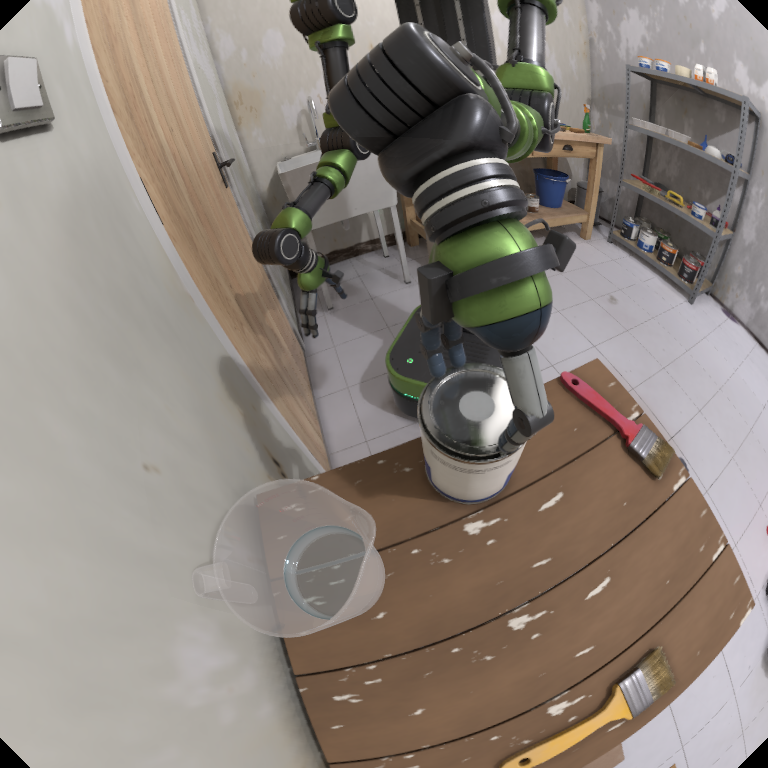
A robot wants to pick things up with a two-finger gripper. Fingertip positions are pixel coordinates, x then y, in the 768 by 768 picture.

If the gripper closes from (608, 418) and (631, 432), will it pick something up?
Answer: No

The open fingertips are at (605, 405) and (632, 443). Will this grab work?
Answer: No

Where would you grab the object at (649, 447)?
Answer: [[615, 441], [627, 415]]

